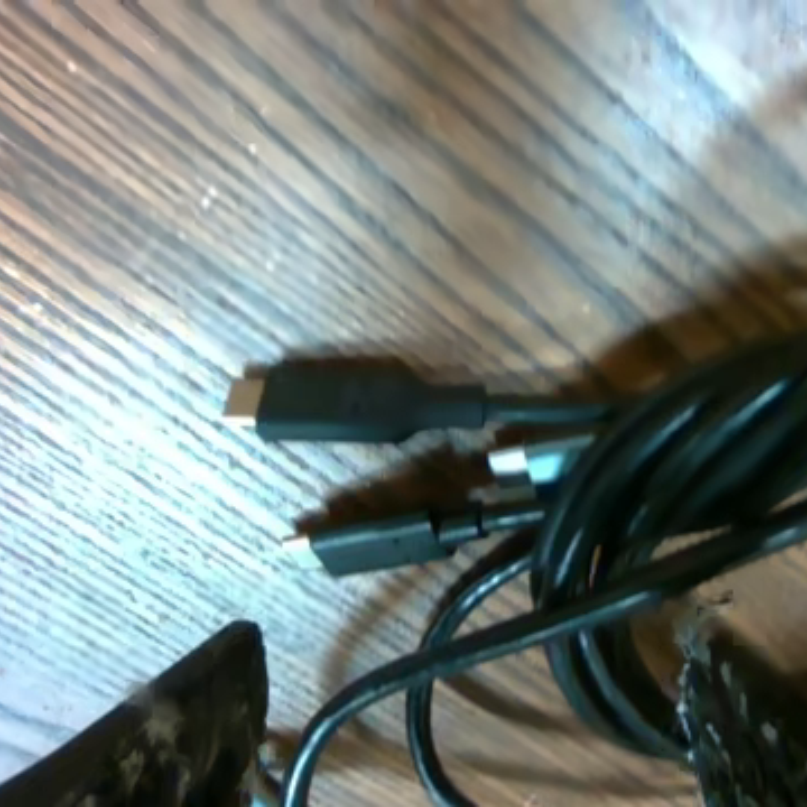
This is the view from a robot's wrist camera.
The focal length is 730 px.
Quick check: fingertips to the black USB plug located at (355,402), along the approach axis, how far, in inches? 1.2
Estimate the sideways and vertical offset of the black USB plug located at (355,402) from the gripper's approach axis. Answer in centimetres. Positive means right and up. (-1.9, 2.3)
